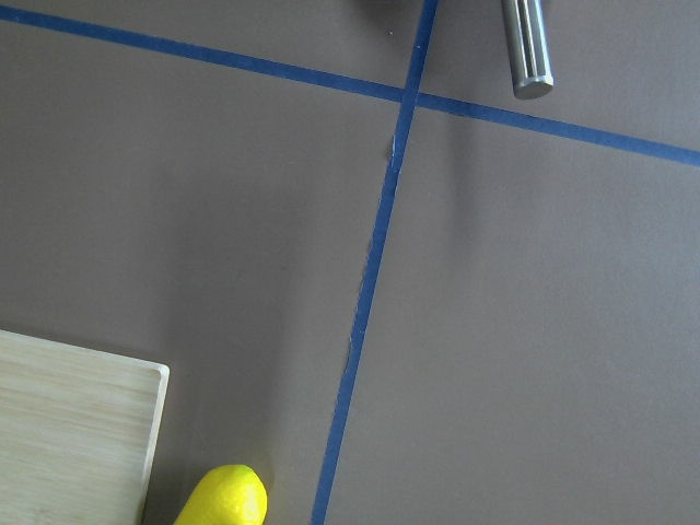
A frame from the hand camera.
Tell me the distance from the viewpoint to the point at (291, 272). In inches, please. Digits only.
14.5
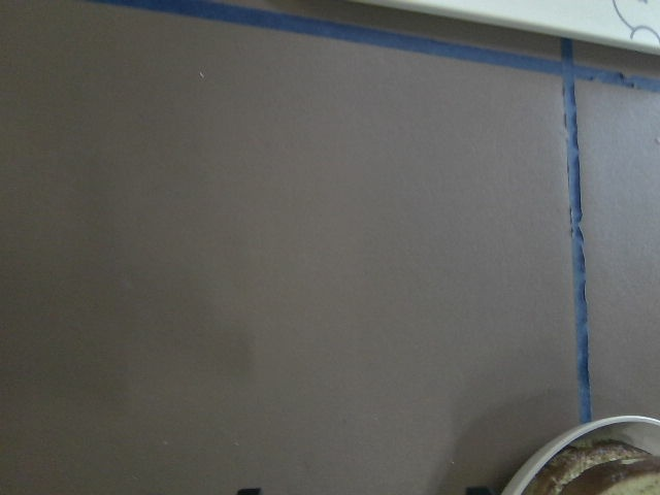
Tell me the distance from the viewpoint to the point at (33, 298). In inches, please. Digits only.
8.0
